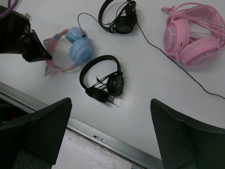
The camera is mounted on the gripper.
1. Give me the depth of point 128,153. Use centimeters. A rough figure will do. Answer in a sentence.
The z-distance from the camera to point 128,153 is 42cm.
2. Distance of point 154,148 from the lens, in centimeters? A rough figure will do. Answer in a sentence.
From where the picture was taken, point 154,148 is about 40cm away.
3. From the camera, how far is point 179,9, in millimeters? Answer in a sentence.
Seen from the camera, point 179,9 lies at a depth of 495mm.
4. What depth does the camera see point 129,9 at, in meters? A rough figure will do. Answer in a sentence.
The z-distance from the camera to point 129,9 is 0.47m.
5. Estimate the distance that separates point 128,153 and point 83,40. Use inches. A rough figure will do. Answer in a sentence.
The direct distance between point 128,153 and point 83,40 works out to 16in.
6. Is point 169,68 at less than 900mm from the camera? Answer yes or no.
Yes
